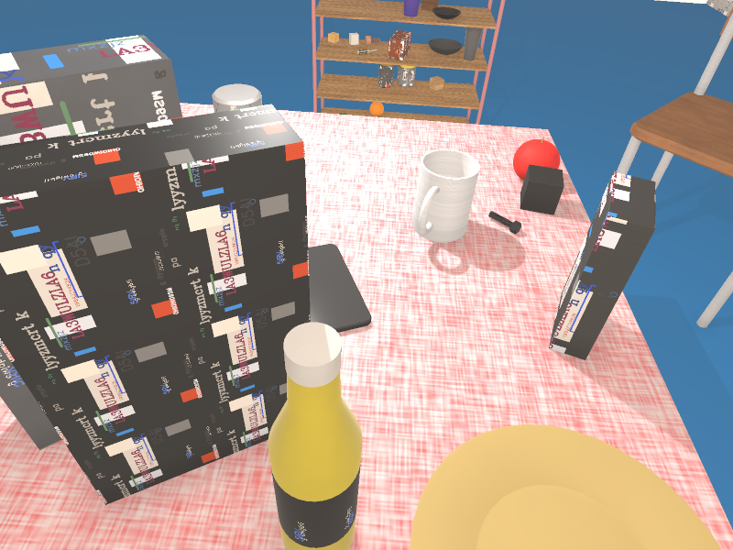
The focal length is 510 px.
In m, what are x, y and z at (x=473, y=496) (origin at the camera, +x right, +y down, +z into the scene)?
(0.091, 0.188, 0.434)

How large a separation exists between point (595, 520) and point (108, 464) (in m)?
0.397

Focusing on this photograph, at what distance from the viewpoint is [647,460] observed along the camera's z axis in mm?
478

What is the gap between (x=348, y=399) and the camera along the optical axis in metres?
0.511

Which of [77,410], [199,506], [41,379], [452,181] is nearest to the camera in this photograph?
[41,379]

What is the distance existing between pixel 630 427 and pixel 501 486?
0.518ft

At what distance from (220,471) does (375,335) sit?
0.704ft

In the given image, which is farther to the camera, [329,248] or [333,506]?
[329,248]

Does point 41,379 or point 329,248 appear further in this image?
point 329,248

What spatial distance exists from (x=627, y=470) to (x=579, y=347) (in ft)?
0.455

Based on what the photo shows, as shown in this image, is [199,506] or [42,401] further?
[199,506]

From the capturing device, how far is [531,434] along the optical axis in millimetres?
476

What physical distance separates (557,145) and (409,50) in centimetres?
77.2

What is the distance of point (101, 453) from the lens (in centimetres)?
38.0

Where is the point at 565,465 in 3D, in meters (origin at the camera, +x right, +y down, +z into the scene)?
(0.179, 0.171, 0.459)

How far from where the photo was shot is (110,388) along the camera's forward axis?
0.344 m

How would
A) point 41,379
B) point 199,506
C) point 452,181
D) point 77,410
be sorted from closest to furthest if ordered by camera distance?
point 41,379
point 77,410
point 199,506
point 452,181

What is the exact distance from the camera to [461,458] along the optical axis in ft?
1.490

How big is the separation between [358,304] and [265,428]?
19.2cm

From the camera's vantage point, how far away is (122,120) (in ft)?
1.094

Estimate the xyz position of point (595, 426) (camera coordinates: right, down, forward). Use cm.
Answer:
(22.5, 14.9, 50.2)

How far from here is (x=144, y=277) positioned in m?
0.302

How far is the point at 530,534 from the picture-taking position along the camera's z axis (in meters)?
0.418
